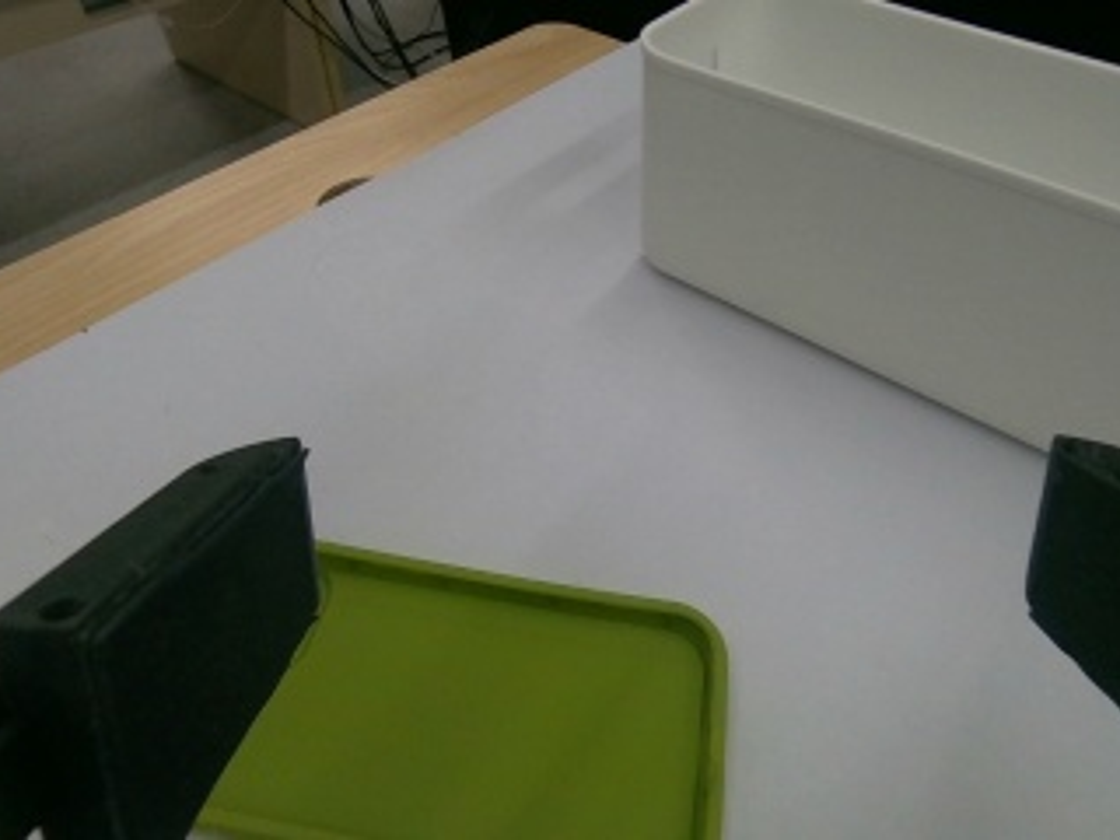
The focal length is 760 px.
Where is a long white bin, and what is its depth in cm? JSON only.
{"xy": [1027, 218], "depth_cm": 21.3}
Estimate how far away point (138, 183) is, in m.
1.44
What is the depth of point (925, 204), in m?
0.23
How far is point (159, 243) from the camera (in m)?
0.36
